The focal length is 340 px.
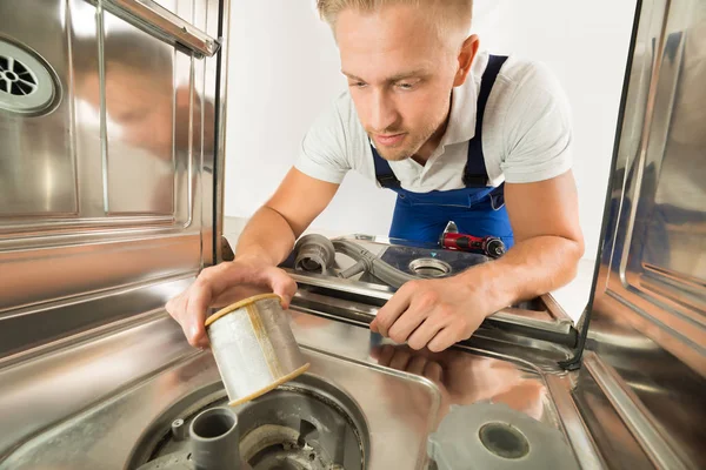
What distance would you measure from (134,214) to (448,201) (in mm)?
982

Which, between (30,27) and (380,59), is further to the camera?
(380,59)

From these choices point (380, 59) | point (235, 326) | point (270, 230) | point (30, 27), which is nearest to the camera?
point (235, 326)

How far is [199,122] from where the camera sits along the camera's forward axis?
61cm

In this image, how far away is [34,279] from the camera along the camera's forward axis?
43 cm

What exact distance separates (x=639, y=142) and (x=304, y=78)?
1.91 m

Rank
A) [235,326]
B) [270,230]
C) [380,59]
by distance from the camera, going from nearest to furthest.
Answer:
[235,326]
[380,59]
[270,230]

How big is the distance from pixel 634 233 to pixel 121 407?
0.58m

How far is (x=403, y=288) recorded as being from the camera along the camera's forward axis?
507mm

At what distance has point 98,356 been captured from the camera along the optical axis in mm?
455

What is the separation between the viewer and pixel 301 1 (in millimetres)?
1814

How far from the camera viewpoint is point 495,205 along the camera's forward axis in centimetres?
130

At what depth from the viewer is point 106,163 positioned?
0.50 meters

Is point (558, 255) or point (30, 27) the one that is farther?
point (558, 255)

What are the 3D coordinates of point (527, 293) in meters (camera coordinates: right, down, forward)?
(0.34, 0.11, 0.65)

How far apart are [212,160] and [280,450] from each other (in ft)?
1.65

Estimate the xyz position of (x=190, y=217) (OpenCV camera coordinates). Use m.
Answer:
(-0.31, -0.03, 0.63)

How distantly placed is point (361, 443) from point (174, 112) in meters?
0.58

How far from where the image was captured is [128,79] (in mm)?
499

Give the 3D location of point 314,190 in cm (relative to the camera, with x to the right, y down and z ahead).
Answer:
(-12, -14, 108)

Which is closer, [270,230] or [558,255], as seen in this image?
[558,255]

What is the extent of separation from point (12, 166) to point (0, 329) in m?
0.20

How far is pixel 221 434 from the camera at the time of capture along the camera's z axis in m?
0.30
